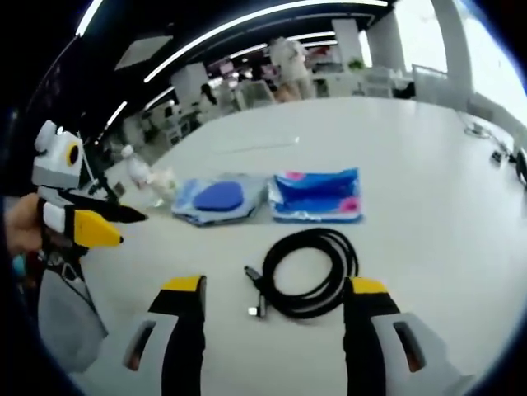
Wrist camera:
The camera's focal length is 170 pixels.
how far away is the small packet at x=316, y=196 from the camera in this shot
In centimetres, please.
25.3 centimetres or so.
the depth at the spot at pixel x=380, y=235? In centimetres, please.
I'd say 18.7 centimetres.
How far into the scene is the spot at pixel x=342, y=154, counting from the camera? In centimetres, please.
Approximately 34.2 centimetres.
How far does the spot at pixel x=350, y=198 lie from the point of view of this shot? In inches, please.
Close to 9.3 inches.
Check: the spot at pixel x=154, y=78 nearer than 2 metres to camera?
no
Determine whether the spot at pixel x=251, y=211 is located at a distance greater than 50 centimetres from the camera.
no
